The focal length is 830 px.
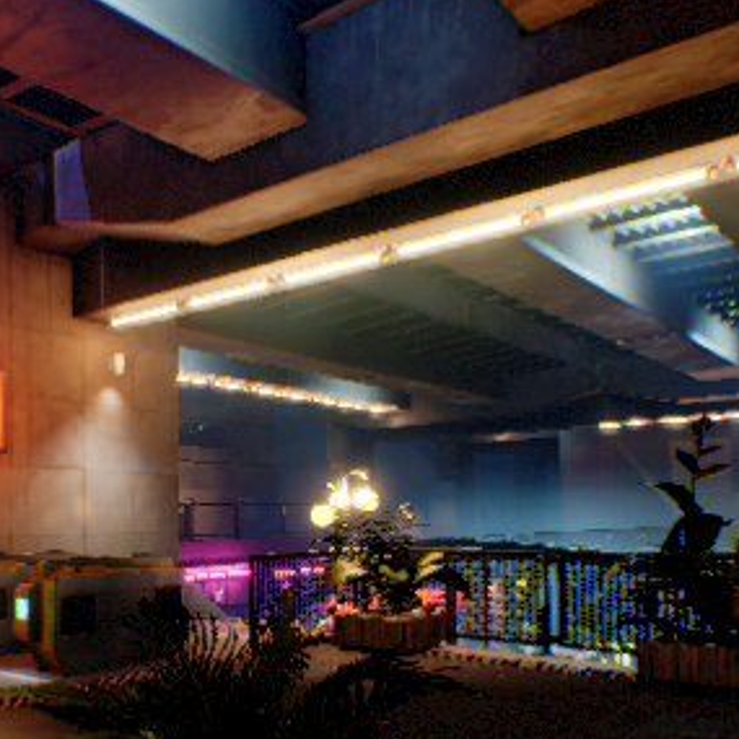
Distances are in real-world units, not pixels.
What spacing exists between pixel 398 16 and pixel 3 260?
368 inches

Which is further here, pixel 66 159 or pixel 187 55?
pixel 66 159

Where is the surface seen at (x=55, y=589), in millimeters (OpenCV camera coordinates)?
(-3302, 2307, 8075)

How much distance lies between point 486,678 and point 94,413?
12685 millimetres

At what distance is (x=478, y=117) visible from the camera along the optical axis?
1188 cm

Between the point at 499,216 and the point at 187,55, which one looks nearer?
the point at 187,55

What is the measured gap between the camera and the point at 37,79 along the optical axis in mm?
11501

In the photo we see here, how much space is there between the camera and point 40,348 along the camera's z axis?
17422mm

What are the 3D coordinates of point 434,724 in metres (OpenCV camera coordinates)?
(0.51, 2.86, 6.46)

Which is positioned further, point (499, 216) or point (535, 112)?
point (499, 216)

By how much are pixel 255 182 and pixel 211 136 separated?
98cm

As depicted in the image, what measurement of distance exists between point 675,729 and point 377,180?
9305 mm

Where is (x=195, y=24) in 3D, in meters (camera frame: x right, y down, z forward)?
(-2.36, -4.36, 11.46)

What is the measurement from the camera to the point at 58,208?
54.7 feet

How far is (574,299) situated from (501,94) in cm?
1419

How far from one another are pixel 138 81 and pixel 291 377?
2819 centimetres

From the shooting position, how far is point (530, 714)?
692 centimetres

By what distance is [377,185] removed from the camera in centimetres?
1381

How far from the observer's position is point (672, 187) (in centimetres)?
1307

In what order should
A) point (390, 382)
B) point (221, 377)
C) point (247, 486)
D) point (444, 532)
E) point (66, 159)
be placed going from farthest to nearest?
1. point (247, 486)
2. point (444, 532)
3. point (390, 382)
4. point (221, 377)
5. point (66, 159)

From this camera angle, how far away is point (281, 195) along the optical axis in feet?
45.6

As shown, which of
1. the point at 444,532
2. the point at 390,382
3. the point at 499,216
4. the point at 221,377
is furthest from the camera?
the point at 444,532

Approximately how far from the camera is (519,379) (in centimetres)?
4558
